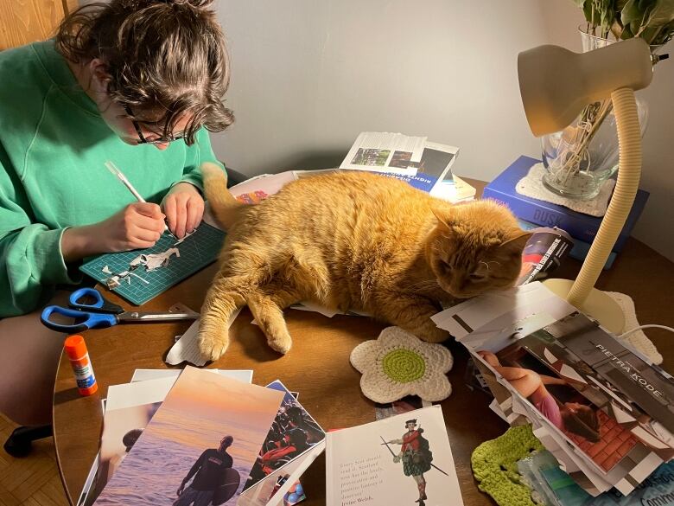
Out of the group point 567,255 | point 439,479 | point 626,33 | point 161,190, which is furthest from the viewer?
point 161,190

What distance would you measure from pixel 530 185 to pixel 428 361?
23.1 inches

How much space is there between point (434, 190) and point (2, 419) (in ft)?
5.24

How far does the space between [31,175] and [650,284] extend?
4.58 feet

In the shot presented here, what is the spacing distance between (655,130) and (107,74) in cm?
128

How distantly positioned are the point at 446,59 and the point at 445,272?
2.37ft

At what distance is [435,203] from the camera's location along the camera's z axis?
3.65 feet

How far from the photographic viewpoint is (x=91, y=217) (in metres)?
1.22

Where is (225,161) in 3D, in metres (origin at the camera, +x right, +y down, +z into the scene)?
(-0.44, -0.36, 1.91)

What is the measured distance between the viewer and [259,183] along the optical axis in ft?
4.61

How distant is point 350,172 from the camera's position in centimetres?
121

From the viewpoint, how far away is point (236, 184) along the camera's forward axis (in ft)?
4.92

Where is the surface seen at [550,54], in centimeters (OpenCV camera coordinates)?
(32, -29, 72)

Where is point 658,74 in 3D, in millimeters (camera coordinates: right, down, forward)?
(777, -431, 1174)

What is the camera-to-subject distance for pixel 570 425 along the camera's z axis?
70cm

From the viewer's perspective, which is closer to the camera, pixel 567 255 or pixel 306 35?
pixel 567 255

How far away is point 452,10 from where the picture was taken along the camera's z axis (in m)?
1.30

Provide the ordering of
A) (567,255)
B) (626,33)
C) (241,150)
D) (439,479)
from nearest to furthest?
(439,479) → (626,33) → (567,255) → (241,150)

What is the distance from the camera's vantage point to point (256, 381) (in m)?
0.86

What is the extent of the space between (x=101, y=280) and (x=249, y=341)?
0.36 m

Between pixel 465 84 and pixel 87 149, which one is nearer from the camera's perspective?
pixel 87 149

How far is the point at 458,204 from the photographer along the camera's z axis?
114 cm

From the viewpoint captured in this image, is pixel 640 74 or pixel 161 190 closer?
pixel 640 74
